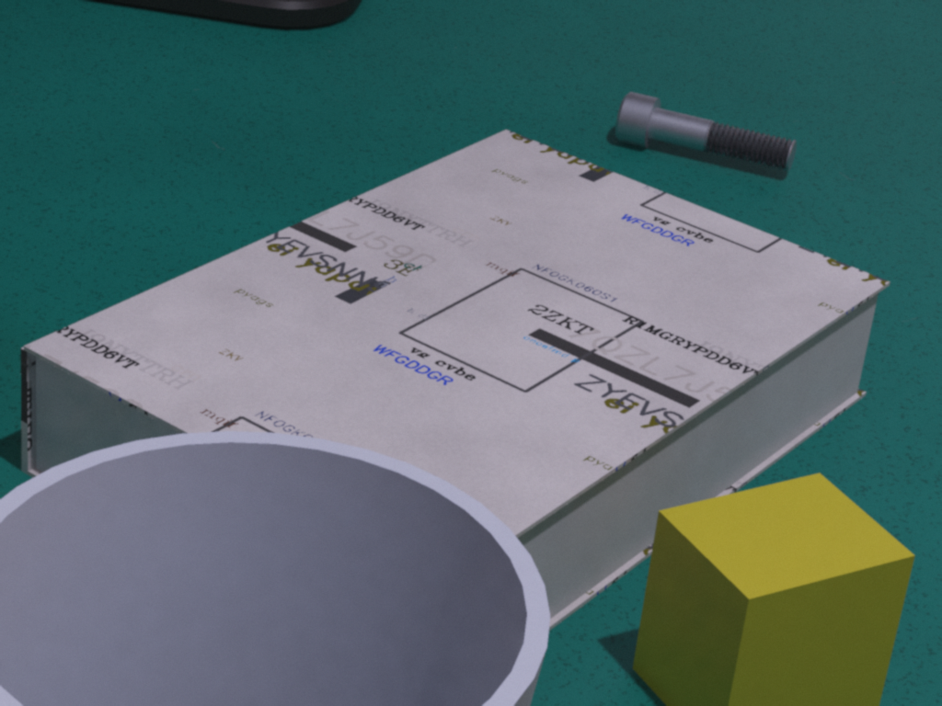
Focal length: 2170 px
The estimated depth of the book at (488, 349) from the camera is 18.9 inches.
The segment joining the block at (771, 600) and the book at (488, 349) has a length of 4.2 inches.
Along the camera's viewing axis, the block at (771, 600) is 15.7 inches out.
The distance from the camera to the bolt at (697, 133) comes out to 25.7 inches.
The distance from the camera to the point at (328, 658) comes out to 12.7 inches.
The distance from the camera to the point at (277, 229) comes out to 23.3 inches.
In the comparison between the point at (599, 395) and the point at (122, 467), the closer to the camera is the point at (122, 467).
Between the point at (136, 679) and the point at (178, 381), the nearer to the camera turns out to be the point at (136, 679).
